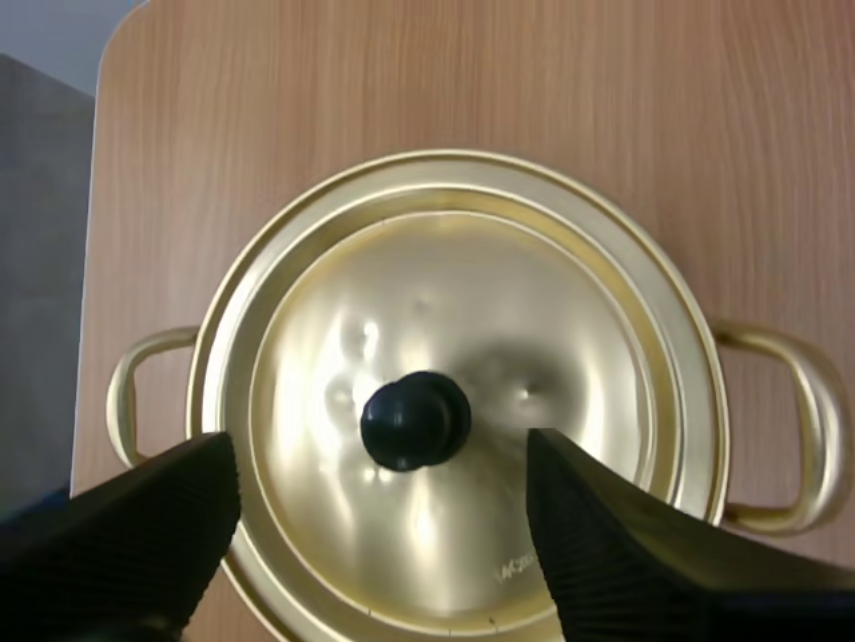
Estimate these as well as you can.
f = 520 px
1. Guess how far the lid is from the lens.
Approximately 0.158 meters.
2. Grasp planning: width of the black knob?
Approximately 0.032 meters.
3. Estimate the distance that separates the black knob near column 414, row 420 and the lid near column 536, row 308.
Approximately 0.052 meters.
